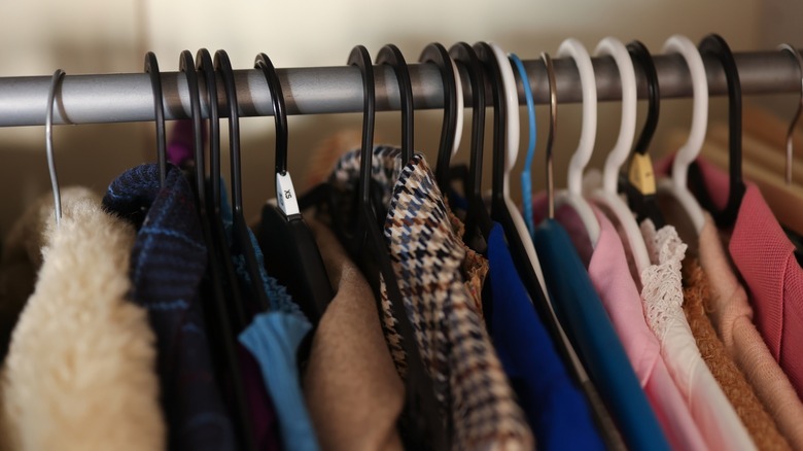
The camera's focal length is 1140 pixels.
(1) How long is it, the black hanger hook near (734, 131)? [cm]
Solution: 11.8 cm
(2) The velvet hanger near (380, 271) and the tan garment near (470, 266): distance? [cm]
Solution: 5.3 cm
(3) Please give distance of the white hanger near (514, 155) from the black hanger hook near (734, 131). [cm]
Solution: 14.4 cm
